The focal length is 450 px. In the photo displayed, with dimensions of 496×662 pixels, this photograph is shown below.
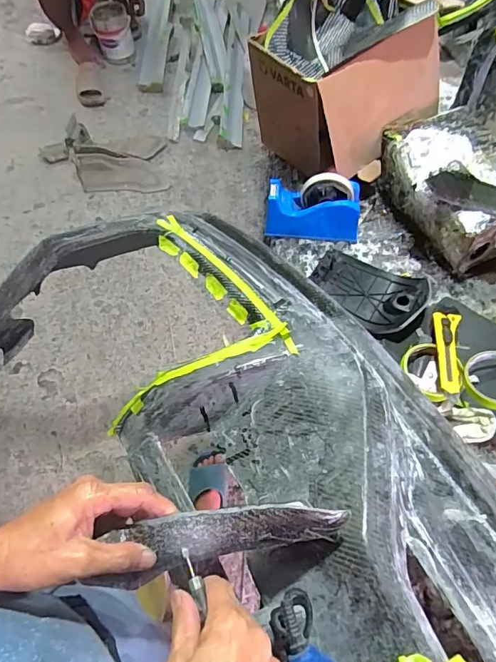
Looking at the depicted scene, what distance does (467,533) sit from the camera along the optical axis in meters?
0.433

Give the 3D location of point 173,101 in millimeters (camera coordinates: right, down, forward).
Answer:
(-362, -1120, 2226)

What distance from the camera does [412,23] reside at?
26.95 inches

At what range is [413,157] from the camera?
0.740 metres

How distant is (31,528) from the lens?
320 millimetres

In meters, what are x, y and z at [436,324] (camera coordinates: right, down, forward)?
(0.280, -0.010, 0.662)

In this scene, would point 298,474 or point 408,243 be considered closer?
point 298,474

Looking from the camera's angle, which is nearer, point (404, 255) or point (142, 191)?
point (404, 255)

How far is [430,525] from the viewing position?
1.418 ft

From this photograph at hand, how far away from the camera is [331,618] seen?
395 millimetres

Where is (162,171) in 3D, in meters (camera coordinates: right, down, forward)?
(-0.373, -0.694, 1.981)

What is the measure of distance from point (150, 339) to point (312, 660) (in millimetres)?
1315

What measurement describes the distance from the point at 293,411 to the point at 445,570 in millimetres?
208

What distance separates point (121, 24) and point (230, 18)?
1.916ft

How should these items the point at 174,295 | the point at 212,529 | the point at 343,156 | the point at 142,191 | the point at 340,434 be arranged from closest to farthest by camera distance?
the point at 212,529 → the point at 340,434 → the point at 343,156 → the point at 174,295 → the point at 142,191

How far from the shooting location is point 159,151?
2.023m

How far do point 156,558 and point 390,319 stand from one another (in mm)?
483

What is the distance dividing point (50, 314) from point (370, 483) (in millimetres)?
1504

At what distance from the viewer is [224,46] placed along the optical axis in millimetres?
2440

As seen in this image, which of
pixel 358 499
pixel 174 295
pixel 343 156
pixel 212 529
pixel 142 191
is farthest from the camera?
pixel 142 191

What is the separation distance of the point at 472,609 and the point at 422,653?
0.229 feet

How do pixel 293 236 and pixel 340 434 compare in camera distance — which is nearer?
pixel 340 434

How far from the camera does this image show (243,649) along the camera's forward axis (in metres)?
0.269
